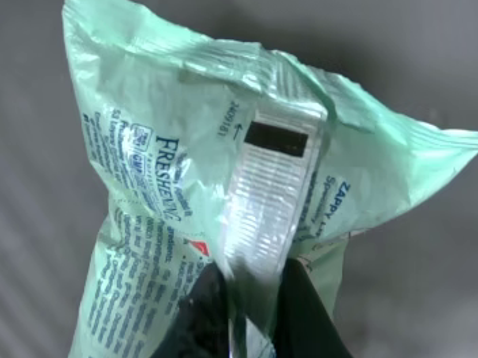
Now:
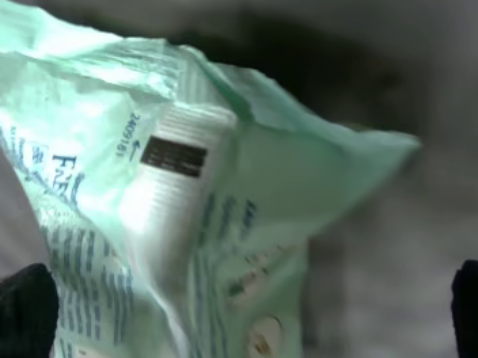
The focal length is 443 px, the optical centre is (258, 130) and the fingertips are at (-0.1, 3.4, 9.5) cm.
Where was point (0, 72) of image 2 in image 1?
[103, 61]
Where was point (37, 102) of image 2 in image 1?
[140, 89]
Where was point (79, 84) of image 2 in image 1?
[179, 76]
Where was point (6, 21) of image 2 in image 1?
[113, 14]
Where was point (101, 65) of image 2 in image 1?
[198, 61]
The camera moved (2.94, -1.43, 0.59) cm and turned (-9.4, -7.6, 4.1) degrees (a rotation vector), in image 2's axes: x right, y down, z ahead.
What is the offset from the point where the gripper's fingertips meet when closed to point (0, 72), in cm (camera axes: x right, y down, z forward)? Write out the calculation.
In image 1: (103, 61)
Lens distortion: small
Without the rotation = (103, 61) rotated by (9.4, 7.6, -4.1) degrees = (155, -3)
Shift in x = 155 − 0 = 155 px
Pixels from centre = 155 − 258 = -103 px
Depth = (focal length × move right − pixels from centre × move ahead) ÷ shift = (443 × 2.94 − (-103) × 0.59) ÷ 155 = (1302.42 − (-60.77)) ÷ 155 = 1363.19 ÷ 155 = 8.8 cm
Right of the camera = (x − centre x) × depth ÷ focal length = (0 − 258) × 8.8 ÷ 443 = -5.1 cm
Down from the camera = (y − centre y) × depth ÷ focal length = (72 − 130) × 8.8 ÷ 443 = -1.2 cm
From the fingertips = (right, down, depth) − fingertips = (-5.1, -1.2, 8.8) − (-0.1, 3.4, 9.5) = (-5.0, -4.6, -0.7) cm
Between the fingers? no
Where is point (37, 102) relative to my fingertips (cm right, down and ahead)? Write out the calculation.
In image 1: (140, 89)
Lens distortion: small
Without the rotation = (140, 89) rotated by (9.4, 7.6, -4.1) degrees = (194, 23)
Shift in x = 194 − 37 = 157 px
Pixels from centre = 194 − 258 = -64 px
Depth = (focal length × move right − pixels from centre × move ahead) ÷ shift = (443 × 2.94 − (-64) × 0.59) ÷ 157 = (1302.42 − (-37.76)) ÷ 157 = 1340.18 ÷ 157 = 8.5 cm
Right of the camera = (x − centre x) × depth ÷ focal length = (37 − 258) × 8.5 ÷ 443 = -4.2 cm
Down from the camera = (y − centre y) × depth ÷ focal length = (102 − 130) × 8.5 ÷ 443 = -0.5 cm
From the fingertips = (right, down, depth) − fingertips = (-4.2, -0.5, 8.5) − (-0.1, 3.4, 9.5) = (-4.1, -3.9, -1.0) cm
Between the fingers? no
